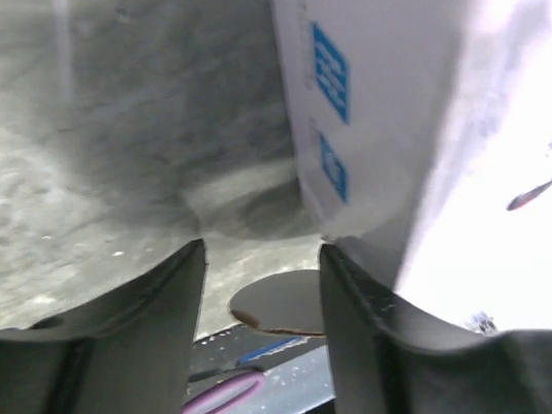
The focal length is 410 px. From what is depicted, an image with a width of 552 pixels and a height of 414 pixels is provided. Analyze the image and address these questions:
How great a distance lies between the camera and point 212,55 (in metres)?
0.100

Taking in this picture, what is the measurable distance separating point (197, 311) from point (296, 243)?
75 millimetres

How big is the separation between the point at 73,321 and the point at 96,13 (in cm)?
6.2

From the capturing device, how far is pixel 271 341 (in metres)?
0.297

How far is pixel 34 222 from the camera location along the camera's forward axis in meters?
0.119

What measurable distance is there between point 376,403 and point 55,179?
0.097m

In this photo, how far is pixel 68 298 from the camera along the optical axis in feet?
0.517

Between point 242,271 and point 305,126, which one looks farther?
point 242,271

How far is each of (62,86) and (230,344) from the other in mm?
218

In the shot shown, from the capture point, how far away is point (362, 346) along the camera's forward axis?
75 millimetres

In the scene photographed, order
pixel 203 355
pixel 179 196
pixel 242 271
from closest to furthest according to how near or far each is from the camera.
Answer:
pixel 179 196
pixel 242 271
pixel 203 355

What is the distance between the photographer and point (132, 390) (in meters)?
0.077

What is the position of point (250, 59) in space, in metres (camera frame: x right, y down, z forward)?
(-0.007, -0.039, 0.105)

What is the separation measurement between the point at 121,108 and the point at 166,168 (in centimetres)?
2.7

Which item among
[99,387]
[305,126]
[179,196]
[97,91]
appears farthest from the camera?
[179,196]

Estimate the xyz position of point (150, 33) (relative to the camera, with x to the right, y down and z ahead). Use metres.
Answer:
(-0.028, -0.039, 0.089)

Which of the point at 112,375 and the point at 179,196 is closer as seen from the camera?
the point at 112,375

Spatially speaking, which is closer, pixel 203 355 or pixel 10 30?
pixel 10 30

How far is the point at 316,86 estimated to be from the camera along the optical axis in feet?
0.308

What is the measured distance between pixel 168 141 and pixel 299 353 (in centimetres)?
28.5

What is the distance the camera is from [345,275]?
10.8 cm

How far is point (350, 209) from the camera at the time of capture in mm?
112

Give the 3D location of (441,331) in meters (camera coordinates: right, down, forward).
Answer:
(0.029, 0.022, 0.072)
